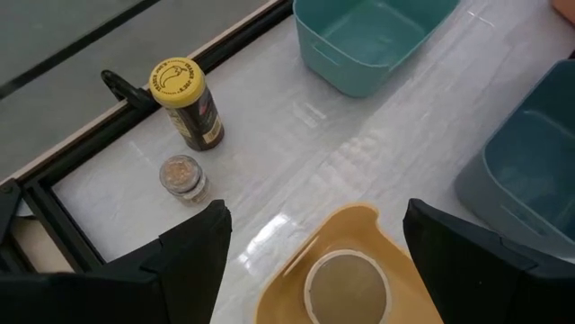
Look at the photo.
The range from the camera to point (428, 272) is 8.9 cm.
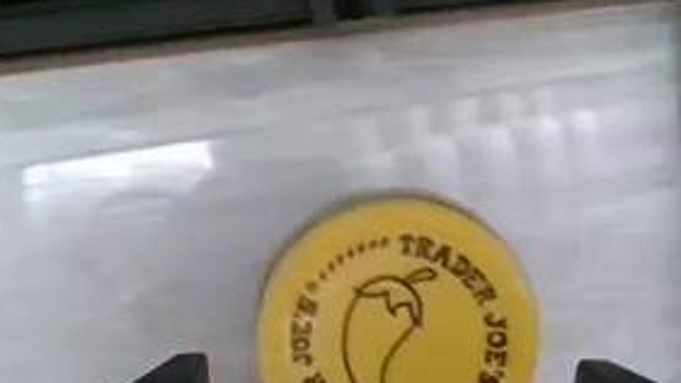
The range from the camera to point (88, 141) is 23.4 cm.
